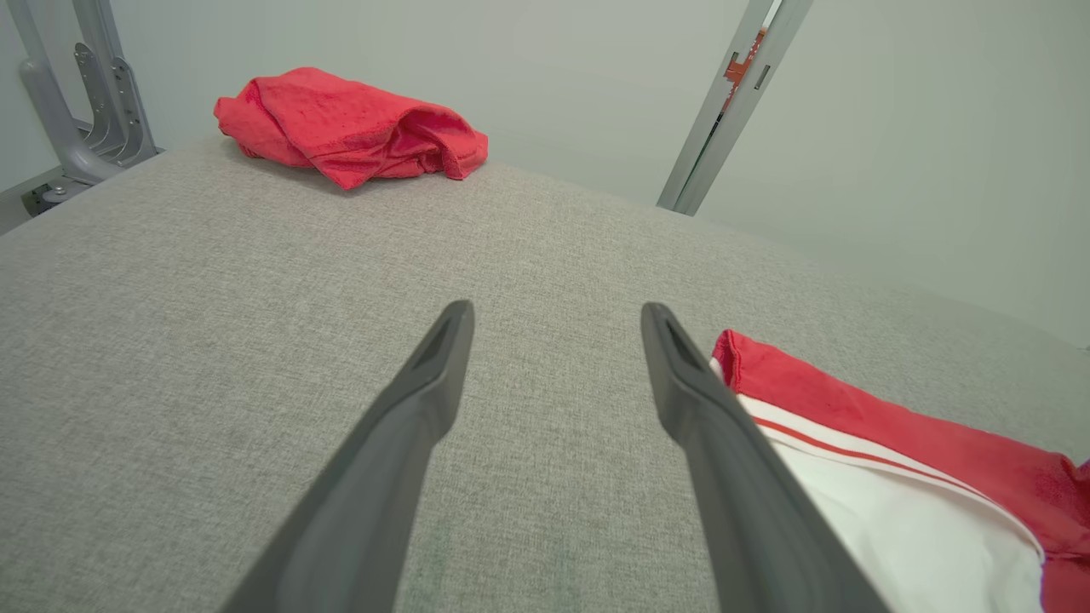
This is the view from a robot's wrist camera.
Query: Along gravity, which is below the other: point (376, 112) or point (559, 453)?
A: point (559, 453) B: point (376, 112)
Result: A
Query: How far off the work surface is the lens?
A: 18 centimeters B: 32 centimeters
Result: A
